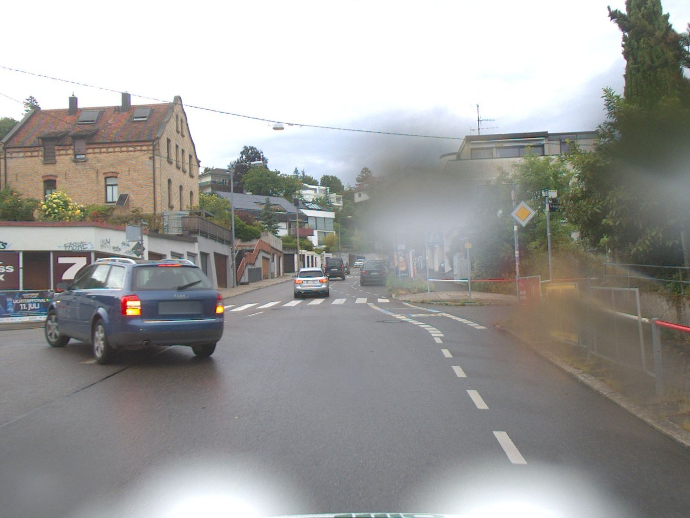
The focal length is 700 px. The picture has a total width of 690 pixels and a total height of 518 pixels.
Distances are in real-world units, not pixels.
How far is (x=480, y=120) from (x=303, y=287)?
2459 centimetres

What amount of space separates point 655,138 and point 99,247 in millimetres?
21571

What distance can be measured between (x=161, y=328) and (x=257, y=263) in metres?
52.5

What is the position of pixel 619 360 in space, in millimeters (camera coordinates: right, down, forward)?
(3483, 1225, 8799)

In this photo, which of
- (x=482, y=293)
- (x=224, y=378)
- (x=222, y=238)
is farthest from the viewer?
(x=222, y=238)

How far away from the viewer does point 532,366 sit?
1025 cm

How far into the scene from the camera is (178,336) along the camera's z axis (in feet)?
30.7

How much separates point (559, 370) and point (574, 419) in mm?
3310

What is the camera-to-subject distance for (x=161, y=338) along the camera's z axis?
9288 mm

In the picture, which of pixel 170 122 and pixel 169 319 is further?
pixel 170 122

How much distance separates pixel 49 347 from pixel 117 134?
44038 millimetres

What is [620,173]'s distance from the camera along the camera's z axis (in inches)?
501

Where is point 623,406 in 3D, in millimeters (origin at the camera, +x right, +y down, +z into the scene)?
(3011, 1518, 7495)

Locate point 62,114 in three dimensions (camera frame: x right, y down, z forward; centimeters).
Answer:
(-2305, -1122, 5709)

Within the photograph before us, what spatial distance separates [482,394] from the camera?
26.5 feet

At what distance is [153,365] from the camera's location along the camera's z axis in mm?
9775

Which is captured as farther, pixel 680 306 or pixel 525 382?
pixel 680 306

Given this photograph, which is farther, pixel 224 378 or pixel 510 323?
pixel 510 323

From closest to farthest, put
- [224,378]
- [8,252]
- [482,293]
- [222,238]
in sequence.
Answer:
1. [224,378]
2. [8,252]
3. [482,293]
4. [222,238]

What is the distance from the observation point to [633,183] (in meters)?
12.3

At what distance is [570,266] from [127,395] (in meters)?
30.1

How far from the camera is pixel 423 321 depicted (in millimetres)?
17589

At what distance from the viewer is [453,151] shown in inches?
2107
